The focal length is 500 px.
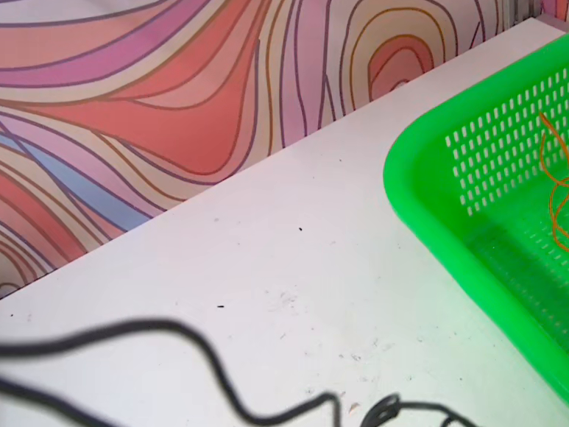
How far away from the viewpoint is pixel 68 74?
538 mm

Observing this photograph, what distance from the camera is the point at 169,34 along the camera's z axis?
1.785 feet

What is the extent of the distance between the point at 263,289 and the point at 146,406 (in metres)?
0.12

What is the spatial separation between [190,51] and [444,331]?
0.38m

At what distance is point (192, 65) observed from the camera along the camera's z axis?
565 millimetres

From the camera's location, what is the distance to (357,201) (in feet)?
1.51

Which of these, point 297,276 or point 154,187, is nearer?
point 297,276

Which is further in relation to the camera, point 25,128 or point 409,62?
point 409,62

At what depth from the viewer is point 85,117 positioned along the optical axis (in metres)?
0.56

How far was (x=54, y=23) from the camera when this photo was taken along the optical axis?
0.51m

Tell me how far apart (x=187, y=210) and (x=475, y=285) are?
0.36 meters

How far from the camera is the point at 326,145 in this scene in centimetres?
54.0

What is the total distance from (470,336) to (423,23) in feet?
1.39

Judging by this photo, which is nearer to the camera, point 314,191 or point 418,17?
point 314,191

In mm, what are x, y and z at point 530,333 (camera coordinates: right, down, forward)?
(112, 52, 205)

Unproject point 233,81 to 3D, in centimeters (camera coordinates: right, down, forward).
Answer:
(-5.0, -13.6, 58.4)

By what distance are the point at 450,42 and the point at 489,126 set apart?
332 millimetres

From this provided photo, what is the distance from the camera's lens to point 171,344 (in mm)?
423

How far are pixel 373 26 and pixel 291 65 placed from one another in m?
0.11

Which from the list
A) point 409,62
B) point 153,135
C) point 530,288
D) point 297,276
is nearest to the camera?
point 530,288

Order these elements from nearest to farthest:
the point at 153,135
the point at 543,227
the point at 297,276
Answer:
1. the point at 543,227
2. the point at 297,276
3. the point at 153,135

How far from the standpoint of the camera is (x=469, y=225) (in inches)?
14.61

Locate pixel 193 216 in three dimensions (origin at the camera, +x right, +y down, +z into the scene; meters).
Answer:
(-0.085, 0.005, 0.535)
